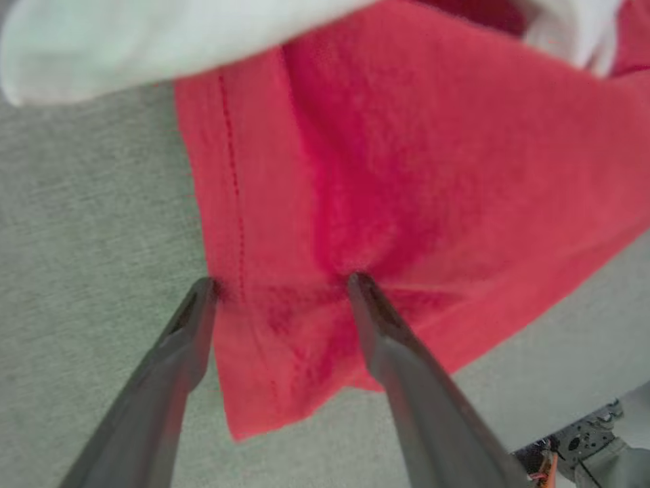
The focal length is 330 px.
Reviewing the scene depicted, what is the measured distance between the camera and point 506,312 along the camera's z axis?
0.495 ft

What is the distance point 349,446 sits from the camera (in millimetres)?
155

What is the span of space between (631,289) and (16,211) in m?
0.260

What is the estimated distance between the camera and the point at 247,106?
3.57 inches

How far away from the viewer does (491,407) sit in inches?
6.95

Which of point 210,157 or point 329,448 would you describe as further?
point 329,448

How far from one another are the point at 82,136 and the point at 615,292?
234 millimetres

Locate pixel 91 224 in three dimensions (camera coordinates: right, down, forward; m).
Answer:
(-0.070, -0.006, 0.093)

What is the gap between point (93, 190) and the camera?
9.0 cm

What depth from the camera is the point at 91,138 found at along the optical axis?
87 mm

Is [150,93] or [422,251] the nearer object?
[150,93]

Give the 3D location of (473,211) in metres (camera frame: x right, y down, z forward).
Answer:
(0.052, -0.012, 0.122)

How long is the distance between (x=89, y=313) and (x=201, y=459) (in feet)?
0.252

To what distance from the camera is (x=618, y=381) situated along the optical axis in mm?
206

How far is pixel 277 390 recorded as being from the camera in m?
0.123

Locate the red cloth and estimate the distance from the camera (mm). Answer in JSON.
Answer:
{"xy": [369, 170], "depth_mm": 109}

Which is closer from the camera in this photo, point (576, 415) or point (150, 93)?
point (150, 93)

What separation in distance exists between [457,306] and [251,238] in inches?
3.37
